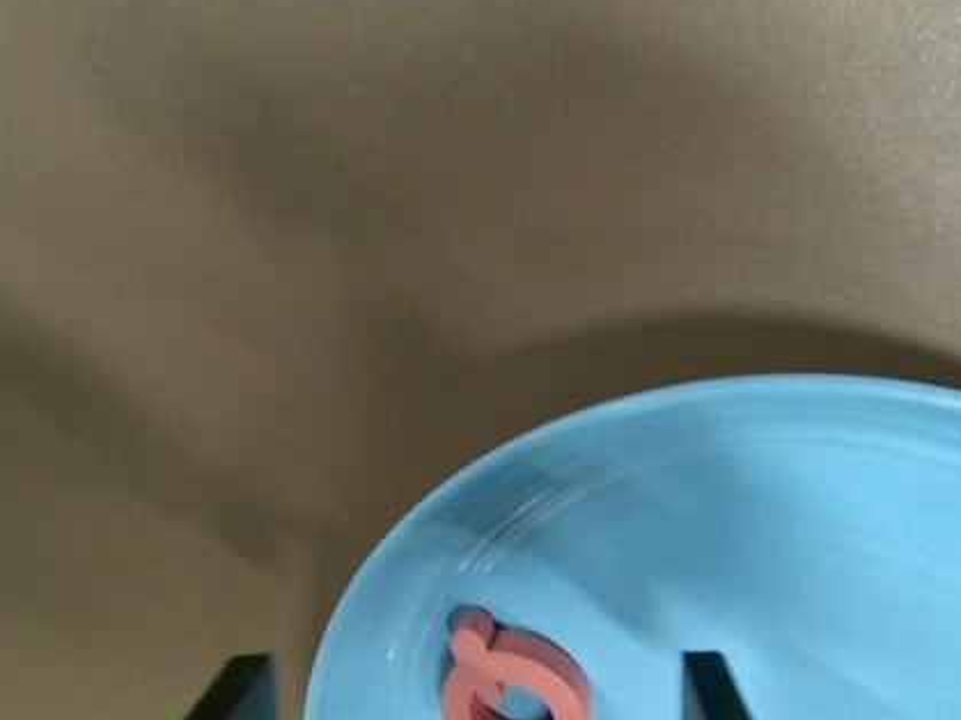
Expressed in the hand's own frame, the displacement to the blue plate at column 948, row 585 is 9 centimeters right, 2 centimeters up and 0 centimeters back.
